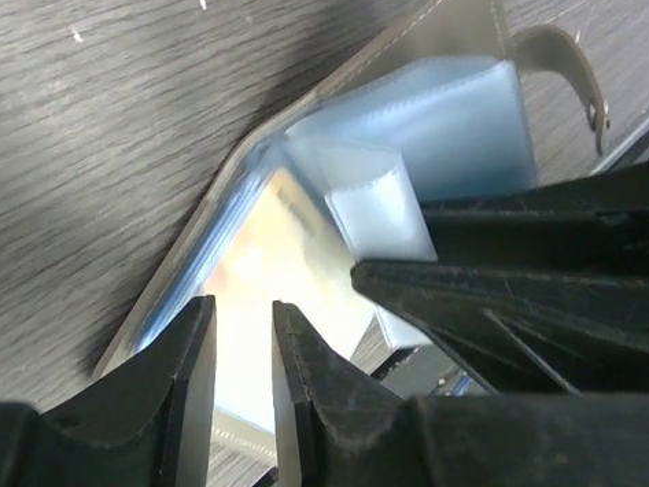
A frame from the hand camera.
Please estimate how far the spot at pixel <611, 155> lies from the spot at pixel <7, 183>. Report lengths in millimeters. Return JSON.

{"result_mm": 424}

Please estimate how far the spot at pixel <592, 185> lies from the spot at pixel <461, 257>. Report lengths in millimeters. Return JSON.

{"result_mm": 40}

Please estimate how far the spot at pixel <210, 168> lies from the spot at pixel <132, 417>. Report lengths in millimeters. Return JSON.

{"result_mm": 97}

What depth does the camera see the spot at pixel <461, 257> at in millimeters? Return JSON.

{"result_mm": 187}

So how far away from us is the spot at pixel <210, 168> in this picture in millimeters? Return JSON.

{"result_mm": 159}

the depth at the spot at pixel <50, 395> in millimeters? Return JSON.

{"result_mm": 141}

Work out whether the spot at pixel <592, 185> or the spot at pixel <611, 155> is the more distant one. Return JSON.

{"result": "spot at pixel <611, 155>"}

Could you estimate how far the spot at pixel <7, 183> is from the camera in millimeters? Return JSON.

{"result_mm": 117}

